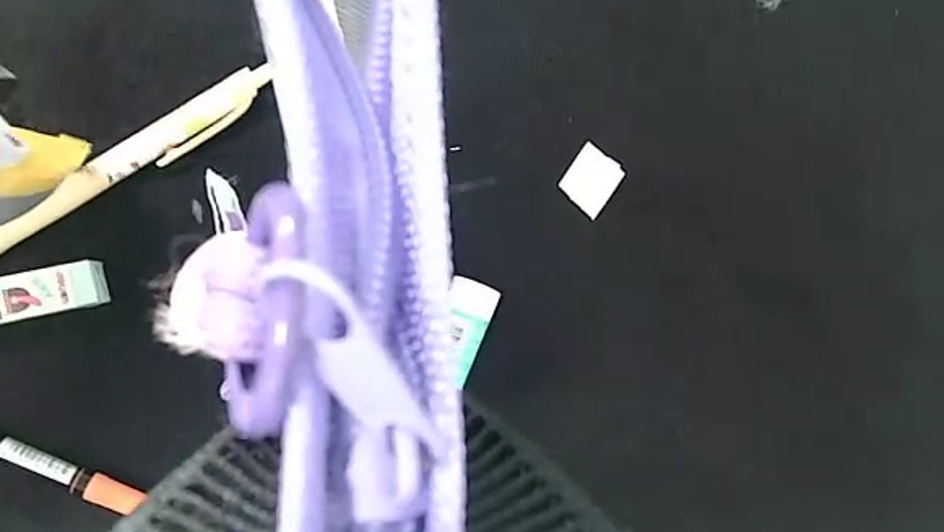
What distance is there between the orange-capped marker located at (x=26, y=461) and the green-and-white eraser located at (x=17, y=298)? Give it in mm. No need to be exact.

Around 61 mm.

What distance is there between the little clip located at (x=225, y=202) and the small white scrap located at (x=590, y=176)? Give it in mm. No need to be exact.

Around 152 mm.

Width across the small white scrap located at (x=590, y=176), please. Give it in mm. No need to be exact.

About 22 mm across.

